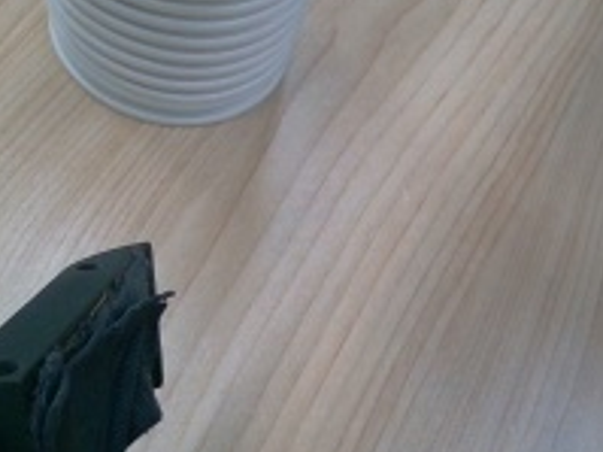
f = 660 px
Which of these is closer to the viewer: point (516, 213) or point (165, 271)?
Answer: Point (165, 271).
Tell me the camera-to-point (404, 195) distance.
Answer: 0.203 metres.
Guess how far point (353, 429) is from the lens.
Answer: 0.165 metres.
